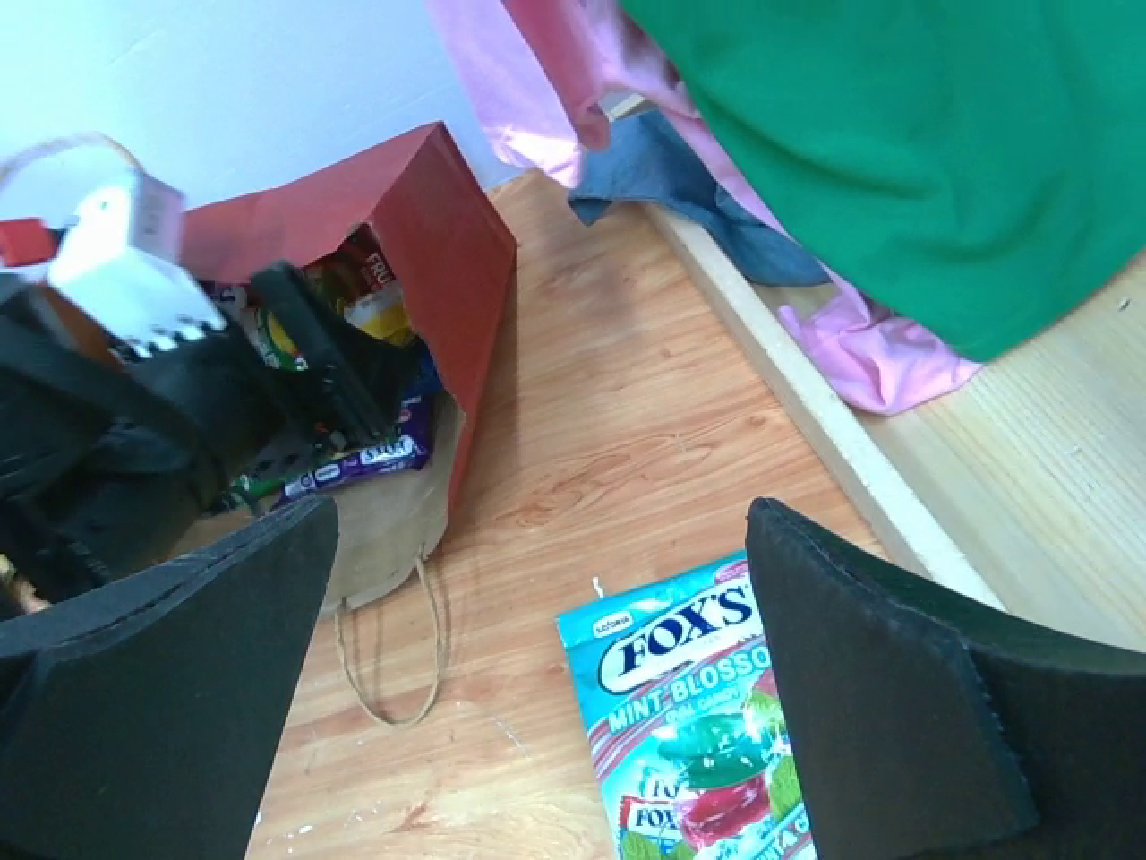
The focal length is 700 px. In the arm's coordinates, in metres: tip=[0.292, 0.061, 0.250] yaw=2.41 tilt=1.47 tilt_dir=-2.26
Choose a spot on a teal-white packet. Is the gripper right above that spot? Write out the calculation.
Teal-white packet: pixel (690, 701)
Spot straight below the gripper: (748, 713)
Error right in the image: about -0.027 m
Error up in the image: about 0.008 m
Image right, in the arm's axes = (cos(yaw), sin(yaw)) = (cos(2.41), sin(2.41)) = (-0.744, 0.668)
Image up, in the arm's axes = (-sin(yaw), cos(yaw)) = (-0.668, -0.744)
Move = error right * image right + error up * image up = -0.027 * (-0.744, 0.668) + 0.008 * (-0.668, -0.744) = (0.015, -0.024) m
Target = tip + move = (0.292, 0.061) + (0.015, -0.024) = (0.307, 0.037) m
Length of the move = sqrt(0.015^2 + (-0.024)^2) = 0.028 m
Lined up (within 0.02 m)? 0.028 >= 0.02, so no
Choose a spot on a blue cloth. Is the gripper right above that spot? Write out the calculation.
Blue cloth: pixel (690, 180)
Spot straight below the gripper: (748, 713)
Error right in the image: about 0.016 m (as if seen from straight overhead; perspective puts the point's pixel left of the landing spot)
Error up in the image: about 0.318 m
Image right, in the arm's axes = (cos(yaw), sin(yaw)) = (cos(2.41), sin(2.41)) = (-0.744, 0.668)
Image up, in the arm's axes = (-sin(yaw), cos(yaw)) = (-0.668, -0.744)
Move = error right * image right + error up * image up = 0.016 * (-0.744, 0.668) + 0.318 * (-0.668, -0.744) = (-0.224, -0.226) m
Target = tip + move = (0.292, 0.061) + (-0.224, -0.226) = (0.068, -0.165) m
Length of the move = sqrt((-0.224)^2 + (-0.226)^2) = 0.318 m
Lined up (within 0.02 m)? 0.318 >= 0.02, so no
